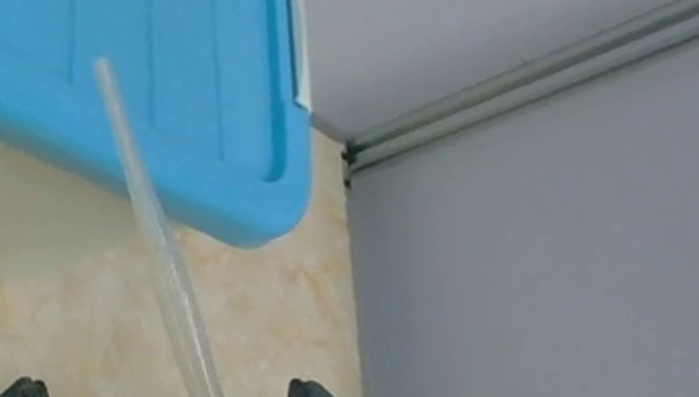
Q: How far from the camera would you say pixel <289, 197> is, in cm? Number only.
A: 39.4
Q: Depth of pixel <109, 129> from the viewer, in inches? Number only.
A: 12.1
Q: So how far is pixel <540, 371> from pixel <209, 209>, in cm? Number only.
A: 49.0
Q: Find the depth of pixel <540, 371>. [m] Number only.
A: 0.769
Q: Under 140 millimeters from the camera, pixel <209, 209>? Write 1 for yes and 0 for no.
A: 0
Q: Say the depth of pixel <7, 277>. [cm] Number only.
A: 44.8
